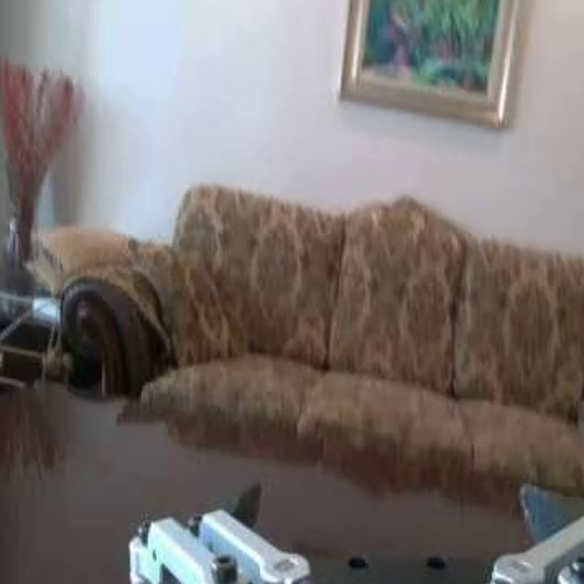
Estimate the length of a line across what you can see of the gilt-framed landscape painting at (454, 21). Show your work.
True size ≈ 79.1 cm
Opposite edges: (352, 9), (520, 30)
Apparent size = √((520 - 352)² + (30 - 9)²) = 169 px
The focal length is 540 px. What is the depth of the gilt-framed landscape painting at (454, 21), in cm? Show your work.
Depth = focal length × true size / apparent size = 540 × 79.1 / 169 = 252.7 cm
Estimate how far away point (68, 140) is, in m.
2.70
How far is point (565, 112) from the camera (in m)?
2.52
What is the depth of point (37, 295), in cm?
219.8
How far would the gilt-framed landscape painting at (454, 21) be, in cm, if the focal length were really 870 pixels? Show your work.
Depth = focal length × true size / apparent size = 870 × 79.1 / 169 = 407.2 cm
